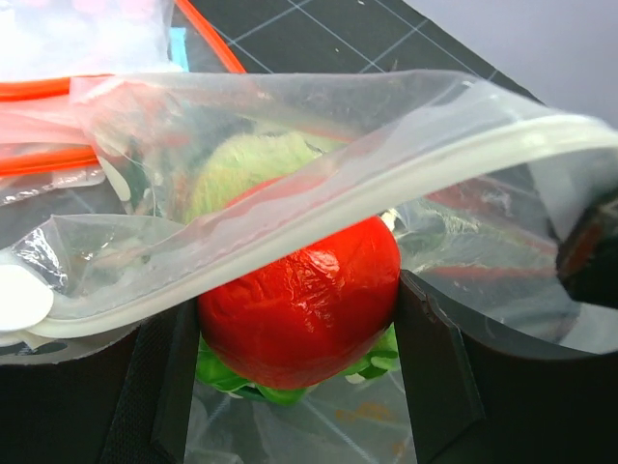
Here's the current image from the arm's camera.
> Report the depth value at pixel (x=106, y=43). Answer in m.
0.315 metres.
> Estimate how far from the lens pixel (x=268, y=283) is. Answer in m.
0.118 metres.
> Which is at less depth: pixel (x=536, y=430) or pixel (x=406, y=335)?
Pixel (x=536, y=430).
